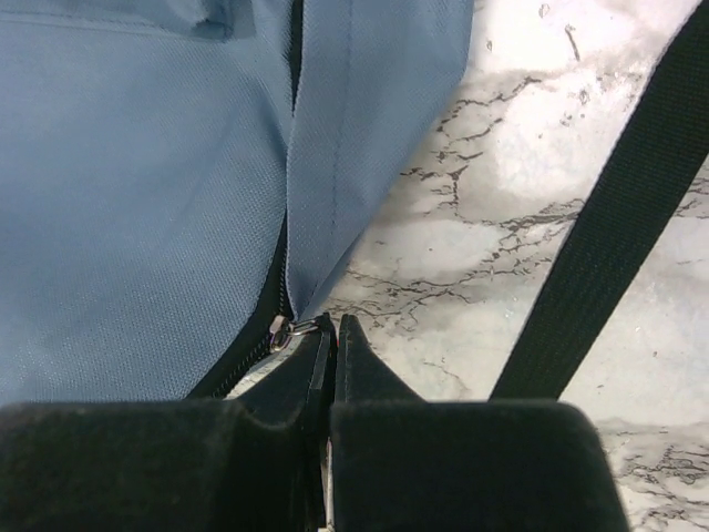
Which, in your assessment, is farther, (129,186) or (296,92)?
(129,186)

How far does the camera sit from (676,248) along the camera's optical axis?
15.4cm

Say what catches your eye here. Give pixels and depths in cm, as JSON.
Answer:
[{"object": "zip slider", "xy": [279, 334], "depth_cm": 14.8}]

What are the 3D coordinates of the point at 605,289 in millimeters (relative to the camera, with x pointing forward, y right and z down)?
(164, 94, 8)

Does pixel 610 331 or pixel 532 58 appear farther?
pixel 610 331

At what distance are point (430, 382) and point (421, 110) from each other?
11.6 cm

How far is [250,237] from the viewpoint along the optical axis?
15.2cm

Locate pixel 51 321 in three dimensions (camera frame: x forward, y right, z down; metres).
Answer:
(0.168, -0.120, 0.021)

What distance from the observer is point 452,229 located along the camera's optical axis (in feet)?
0.560

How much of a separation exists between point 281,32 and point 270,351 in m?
0.106

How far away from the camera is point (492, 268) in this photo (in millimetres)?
172

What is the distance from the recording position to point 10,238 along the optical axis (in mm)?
181

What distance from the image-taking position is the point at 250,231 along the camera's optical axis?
0.499 feet

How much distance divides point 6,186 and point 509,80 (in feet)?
0.686

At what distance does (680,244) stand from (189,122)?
0.614ft

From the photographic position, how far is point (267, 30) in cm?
14.4

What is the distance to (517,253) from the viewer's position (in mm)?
167
